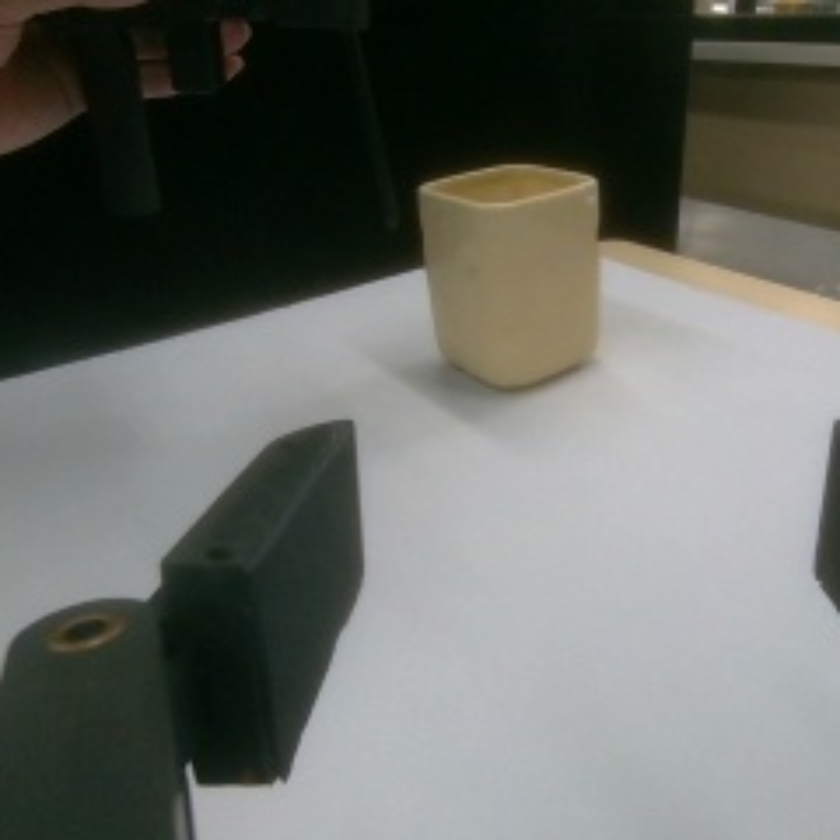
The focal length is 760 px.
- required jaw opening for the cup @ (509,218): 9.7 centimeters.
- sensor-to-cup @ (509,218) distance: 39.2 centimeters.
